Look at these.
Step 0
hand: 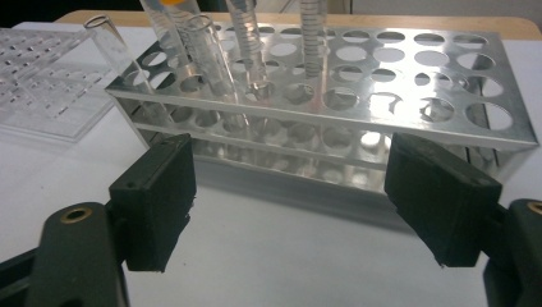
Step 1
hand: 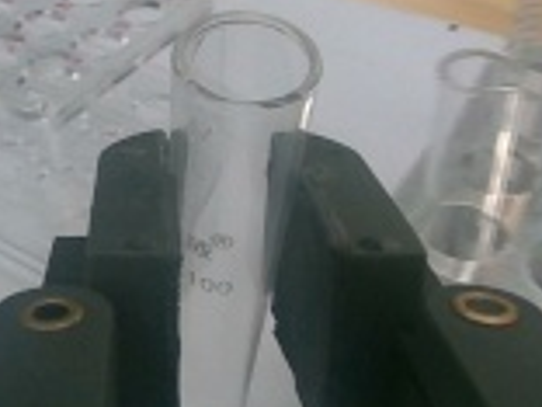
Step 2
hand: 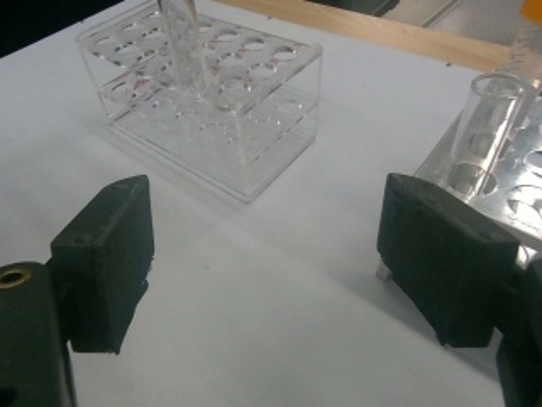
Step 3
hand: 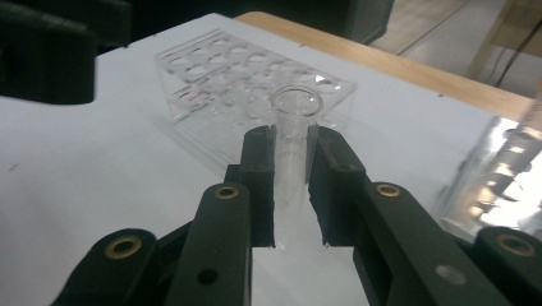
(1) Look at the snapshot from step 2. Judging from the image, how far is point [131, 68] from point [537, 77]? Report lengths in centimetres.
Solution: Between point [131, 68] and point [537, 77], the distance is 21.1 cm.
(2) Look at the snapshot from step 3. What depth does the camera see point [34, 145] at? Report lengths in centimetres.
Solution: Measured from the camera, point [34, 145] is 26.6 cm away.
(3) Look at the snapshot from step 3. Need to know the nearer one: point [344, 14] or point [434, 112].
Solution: Checking point [344, 14] against point [434, 112], the one with less depth is point [434, 112].
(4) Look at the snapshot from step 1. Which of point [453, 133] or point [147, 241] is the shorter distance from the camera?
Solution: The nearer to the camera, of point [453, 133] and point [147, 241], is point [147, 241].
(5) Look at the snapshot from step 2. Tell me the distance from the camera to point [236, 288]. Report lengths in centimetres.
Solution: The estimated depth of point [236, 288] from the camera is 20.2 cm.
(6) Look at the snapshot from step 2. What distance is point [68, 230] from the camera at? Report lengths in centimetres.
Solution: Point [68, 230] sits 7.1 cm from the camera.
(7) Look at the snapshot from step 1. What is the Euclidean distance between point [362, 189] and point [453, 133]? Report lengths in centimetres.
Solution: The real-world distance between point [362, 189] and point [453, 133] is approximately 6.8 cm.
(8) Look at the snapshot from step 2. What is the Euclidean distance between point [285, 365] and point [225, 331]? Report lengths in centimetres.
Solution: distance from point [285, 365] to point [225, 331] is roughly 3.4 cm
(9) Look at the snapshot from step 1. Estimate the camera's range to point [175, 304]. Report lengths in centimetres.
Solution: Point [175, 304] sits 7.7 cm from the camera.
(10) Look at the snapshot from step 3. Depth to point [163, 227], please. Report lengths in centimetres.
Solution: As far as I can tell, point [163, 227] is 20.7 cm from the camera.
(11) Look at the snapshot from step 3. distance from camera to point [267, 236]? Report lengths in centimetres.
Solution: The estimated depth of point [267, 236] from the camera is 8.2 cm.
